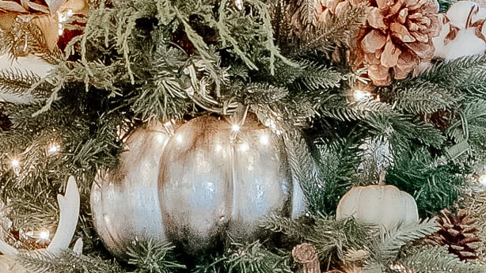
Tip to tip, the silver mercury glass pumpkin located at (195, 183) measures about 17cm.
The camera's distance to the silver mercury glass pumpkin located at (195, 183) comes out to 153cm.
